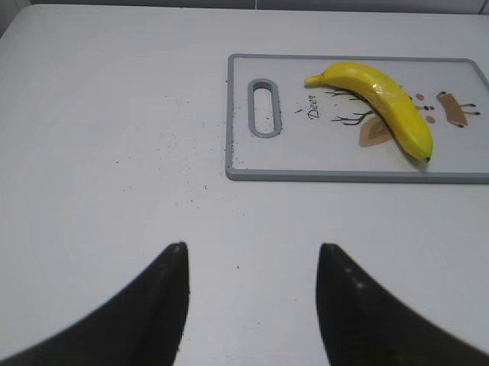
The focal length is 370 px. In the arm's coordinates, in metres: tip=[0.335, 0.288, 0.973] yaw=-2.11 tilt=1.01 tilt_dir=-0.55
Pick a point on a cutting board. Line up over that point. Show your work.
Cutting board: pixel (323, 135)
Going straight down, the gripper lands: below the picture
Offset right in the picture ≈ 0.095 m
Offset up in the picture ≈ 0.266 m
Picture right, in the arm's axes = (cos(yaw), sin(yaw)) = (cos(-2.11), sin(-2.11)) = (-0.513, -0.858)
Picture up, in the arm's axes = (-sin(yaw), cos(yaw)) = (0.858, -0.513)
Move = offset right * picture right + offset up * picture up = 0.095 * (-0.513, -0.858) + 0.266 * (0.858, -0.513) = (0.179, -0.218) m
New position = tip + move = (0.335, 0.288) + (0.179, -0.218) = (0.514, 0.070) m
Length of the move = sqrt(0.179^2 + (-0.218)^2) = 0.282 m
Lined up before moving (within 0.02 m)? 0.282 >= 0.02, so no
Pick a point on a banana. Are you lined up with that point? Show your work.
Banana: pixel (362, 79)
Going straight down, the gripper lands: below the picture
Offset right in the picture ≈ 0.148 m
Offset up in the picture ≈ 0.339 m
Picture right, in the arm's axes = (cos(yaw), sin(yaw)) = (cos(-2.11), sin(-2.11)) = (-0.513, -0.858)
Picture up, in the arm's axes = (-sin(yaw), cos(yaw)) = (0.858, -0.513)
Move = offset right * picture right + offset up * picture up = 0.148 * (-0.513, -0.858) + 0.339 * (0.858, -0.513) = (0.215, -0.301) m
New position = tip + move = (0.335, 0.288) + (0.215, -0.301) = (0.550, -0.013) m
Length of the move = sqrt(0.215^2 + (-0.301)^2) = 0.370 m
Lined up (within 0.02 m)? 0.370 >= 0.02, so no
